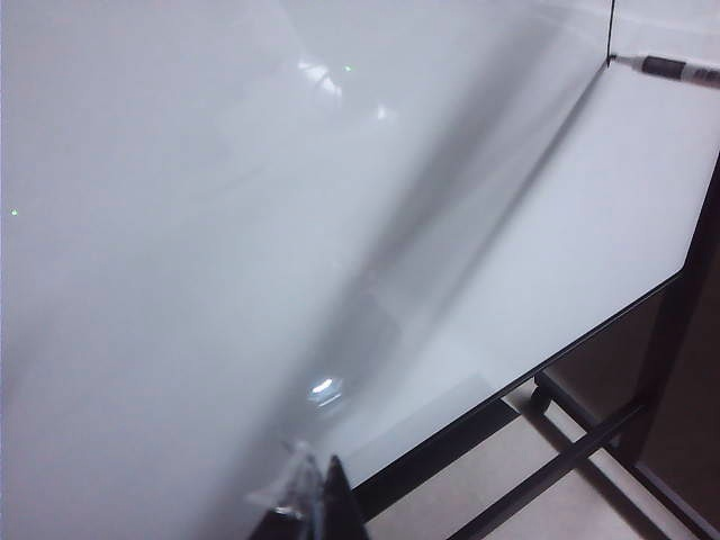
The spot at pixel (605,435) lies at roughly 1001 mm from the camera.
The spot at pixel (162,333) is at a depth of 310 mm.
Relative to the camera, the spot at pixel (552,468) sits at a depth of 961 mm.
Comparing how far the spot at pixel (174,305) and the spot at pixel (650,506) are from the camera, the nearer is the spot at pixel (174,305).
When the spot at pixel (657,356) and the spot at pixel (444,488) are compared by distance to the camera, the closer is the spot at pixel (657,356).
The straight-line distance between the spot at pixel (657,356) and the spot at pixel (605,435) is 206 mm.
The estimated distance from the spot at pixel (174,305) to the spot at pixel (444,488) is 1078 mm.
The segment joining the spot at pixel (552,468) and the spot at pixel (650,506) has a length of 321 mm.
